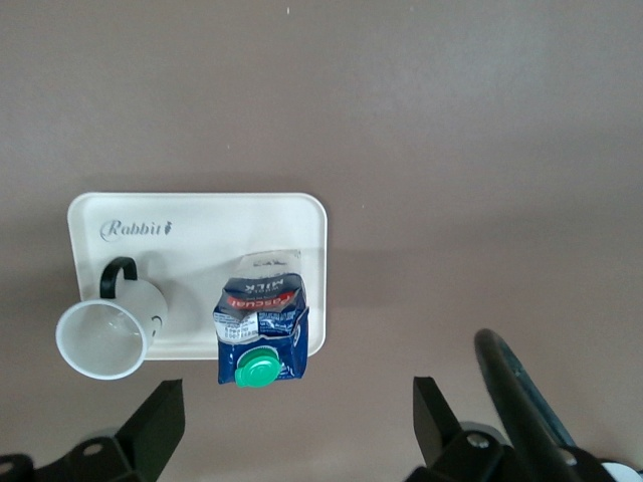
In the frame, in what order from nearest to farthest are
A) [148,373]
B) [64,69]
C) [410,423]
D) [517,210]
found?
[64,69] < [517,210] < [148,373] < [410,423]

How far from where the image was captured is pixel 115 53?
16.58 inches

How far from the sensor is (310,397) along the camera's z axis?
552mm

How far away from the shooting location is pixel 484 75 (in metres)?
0.443

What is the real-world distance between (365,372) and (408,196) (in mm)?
252

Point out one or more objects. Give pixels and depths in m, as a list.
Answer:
- milk [261, 326]: 0.295 m

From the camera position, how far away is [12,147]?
443mm

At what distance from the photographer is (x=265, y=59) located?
0.429 metres

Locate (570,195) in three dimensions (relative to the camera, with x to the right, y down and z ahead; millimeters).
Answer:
(311, -60, 487)

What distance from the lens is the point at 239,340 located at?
11.43 inches

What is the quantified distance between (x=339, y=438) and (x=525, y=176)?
44.7 cm

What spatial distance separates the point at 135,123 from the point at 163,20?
114 millimetres

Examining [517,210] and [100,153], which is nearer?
[100,153]

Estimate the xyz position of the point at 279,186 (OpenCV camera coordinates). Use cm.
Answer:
(-5.3, -6.8, 46.8)

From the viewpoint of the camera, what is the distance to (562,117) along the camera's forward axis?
0.460 meters

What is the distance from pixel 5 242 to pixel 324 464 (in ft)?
1.732

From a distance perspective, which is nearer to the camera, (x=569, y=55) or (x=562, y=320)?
(x=569, y=55)

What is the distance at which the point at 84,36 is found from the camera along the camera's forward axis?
16.35 inches
